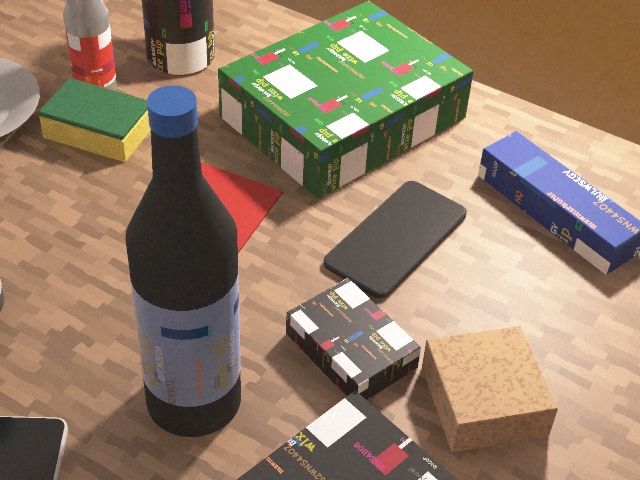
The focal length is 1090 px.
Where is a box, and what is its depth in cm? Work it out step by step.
Position in the image: (343, 96)
Edges: (252, 142), (432, 43)
Size in the image = √((432 - 252)² + (142 - 43)²) = 205 px
Physical size ≈ 21.4 cm
Distance from the camera = focal length · physical size / size in the image = 1090 · 21.4 / 205 = 113.8 cm
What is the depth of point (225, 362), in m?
0.80
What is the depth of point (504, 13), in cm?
292.6
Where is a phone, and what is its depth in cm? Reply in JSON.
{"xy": [395, 239], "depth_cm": 99.9}
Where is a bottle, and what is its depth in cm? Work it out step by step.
Position in the image: (184, 279)
Edges: (129, 267), (237, 254)
Size in the image = √((237 - 129)² + (267 - 254)²) = 109 px
Physical size ≈ 7.3 cm
Distance from the camera = focal length · physical size / size in the image = 1090 · 7.3 / 109 = 73.0 cm
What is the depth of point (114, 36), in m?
1.22
